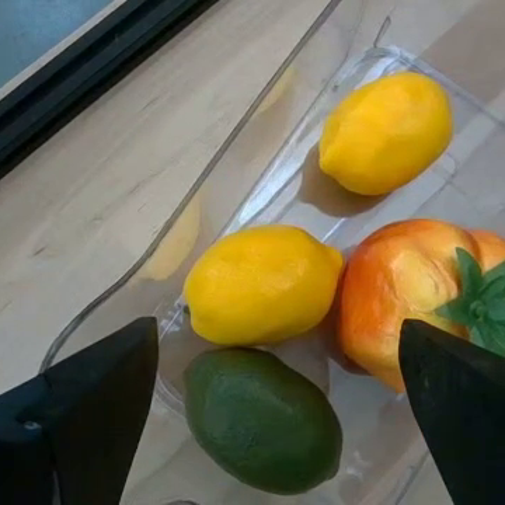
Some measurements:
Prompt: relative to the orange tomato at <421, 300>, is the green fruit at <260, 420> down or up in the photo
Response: down

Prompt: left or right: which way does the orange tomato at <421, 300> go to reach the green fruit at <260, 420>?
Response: left

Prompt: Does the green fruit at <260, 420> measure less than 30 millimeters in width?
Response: No.

